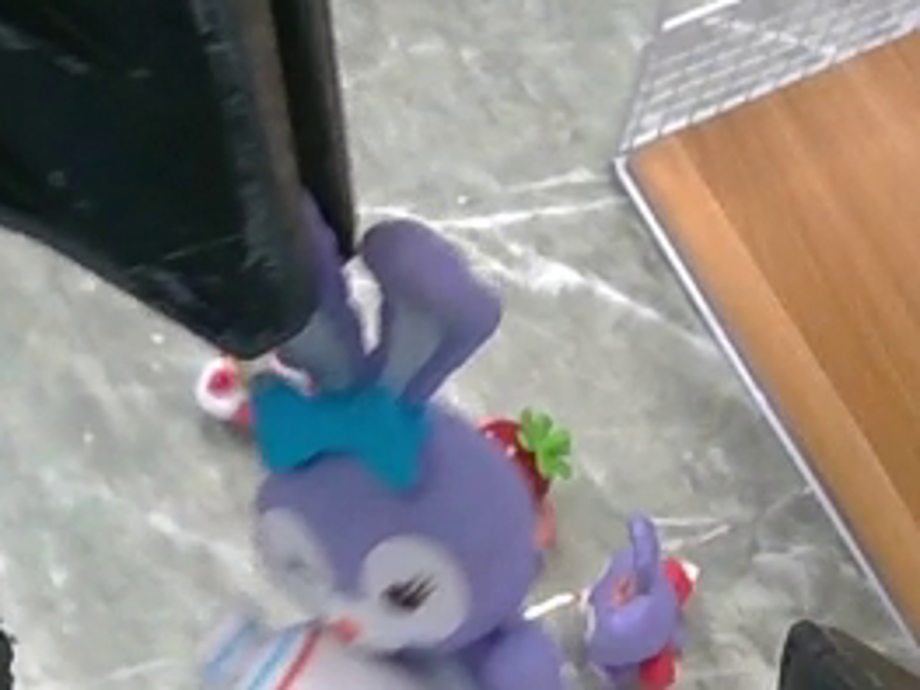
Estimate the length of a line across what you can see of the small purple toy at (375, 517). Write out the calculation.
Physical span ≈ 3.3 cm
Edge pixels: (261, 543), (524, 484)
Apparent span = sqrt((524 - 261)^2 + (543 - 484)^2) = 270 px
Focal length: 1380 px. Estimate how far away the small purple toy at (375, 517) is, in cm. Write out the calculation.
Depth = focal length * physical span / apparent span = 1380 * 3.3 / 270 = 16.9 cm
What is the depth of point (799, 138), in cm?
52.3
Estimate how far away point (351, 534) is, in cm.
16.3
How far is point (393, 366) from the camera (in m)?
0.156
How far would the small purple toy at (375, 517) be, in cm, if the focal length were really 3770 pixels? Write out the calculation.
Depth = focal length * physical span / apparent span = 3770 * 3.3 / 270 = 46.1 cm
